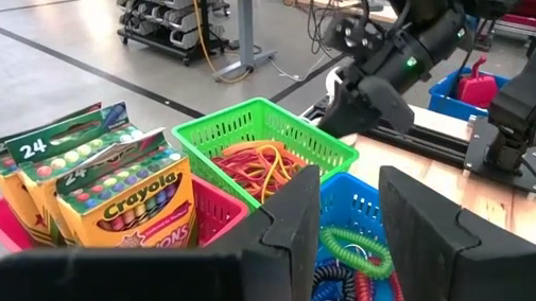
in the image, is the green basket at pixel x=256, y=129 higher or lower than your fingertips higher
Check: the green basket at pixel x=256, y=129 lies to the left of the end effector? yes
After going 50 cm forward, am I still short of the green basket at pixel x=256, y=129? no
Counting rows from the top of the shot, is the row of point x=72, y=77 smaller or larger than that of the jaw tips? smaller
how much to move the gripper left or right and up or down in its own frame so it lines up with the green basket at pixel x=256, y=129 left 8.3 cm / down 8.2 cm
